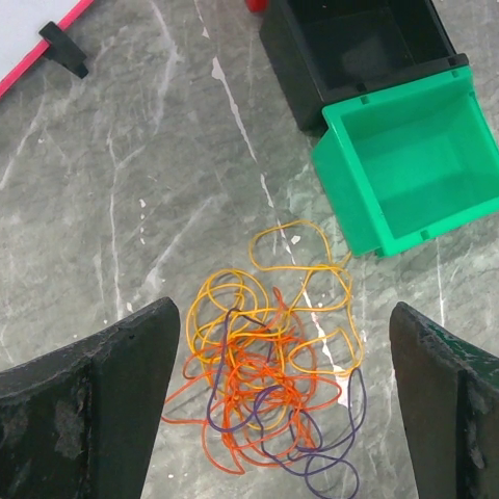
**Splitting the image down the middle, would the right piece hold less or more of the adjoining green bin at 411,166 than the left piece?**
more

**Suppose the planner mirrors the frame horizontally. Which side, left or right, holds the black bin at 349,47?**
left

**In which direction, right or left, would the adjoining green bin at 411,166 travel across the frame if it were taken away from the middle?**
right

